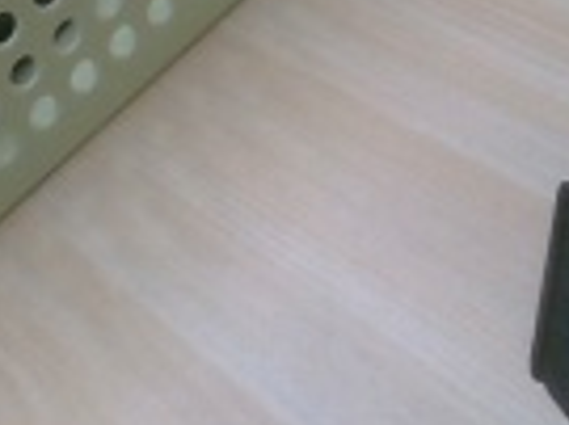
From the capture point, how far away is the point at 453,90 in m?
0.250

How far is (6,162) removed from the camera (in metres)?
0.234

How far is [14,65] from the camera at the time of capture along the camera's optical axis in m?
0.229

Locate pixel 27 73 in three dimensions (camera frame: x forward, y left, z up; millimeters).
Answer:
(227, 66, 36)

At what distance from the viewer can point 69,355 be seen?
0.219 meters

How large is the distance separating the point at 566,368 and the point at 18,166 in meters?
0.170

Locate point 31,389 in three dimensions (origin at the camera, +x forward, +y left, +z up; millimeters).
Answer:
(215, 61, -43)

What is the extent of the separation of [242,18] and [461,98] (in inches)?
2.80

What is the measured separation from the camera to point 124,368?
21.6cm

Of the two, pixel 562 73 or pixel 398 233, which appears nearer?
pixel 398 233

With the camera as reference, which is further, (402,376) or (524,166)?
(524,166)

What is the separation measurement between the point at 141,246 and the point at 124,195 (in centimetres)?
1.8

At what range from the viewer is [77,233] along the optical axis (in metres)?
0.240

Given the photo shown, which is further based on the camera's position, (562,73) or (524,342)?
(562,73)

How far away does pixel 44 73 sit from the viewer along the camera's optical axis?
0.228 metres

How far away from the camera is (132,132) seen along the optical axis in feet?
0.844

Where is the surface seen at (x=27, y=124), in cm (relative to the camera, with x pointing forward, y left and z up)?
(23.3, 6.7, 2.3)

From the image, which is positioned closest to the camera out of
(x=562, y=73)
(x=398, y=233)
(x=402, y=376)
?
(x=402, y=376)

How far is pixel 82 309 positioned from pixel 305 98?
0.084 meters

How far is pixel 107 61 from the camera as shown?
24.4cm

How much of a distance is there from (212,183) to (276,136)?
0.070ft

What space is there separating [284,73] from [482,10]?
0.057m

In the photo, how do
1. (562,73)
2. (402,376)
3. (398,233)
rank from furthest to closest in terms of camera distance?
(562,73) → (398,233) → (402,376)
